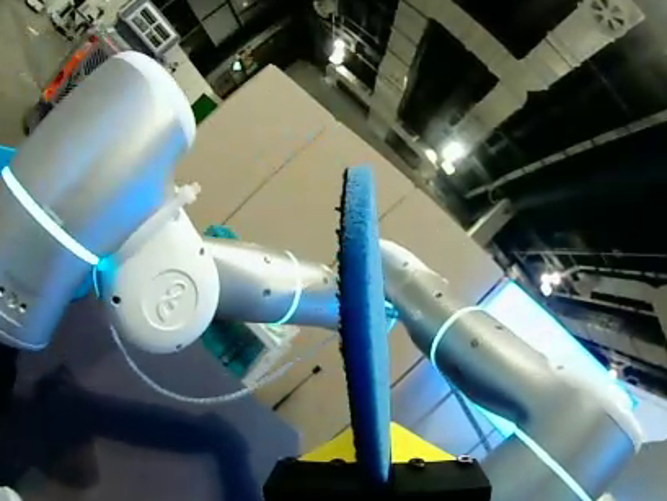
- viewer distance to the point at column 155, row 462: 44 cm.
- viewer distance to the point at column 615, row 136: 396 cm.
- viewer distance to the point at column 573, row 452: 20 cm.
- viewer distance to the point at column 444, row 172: 833 cm.
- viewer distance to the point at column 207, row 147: 245 cm.
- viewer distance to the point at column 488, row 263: 200 cm.
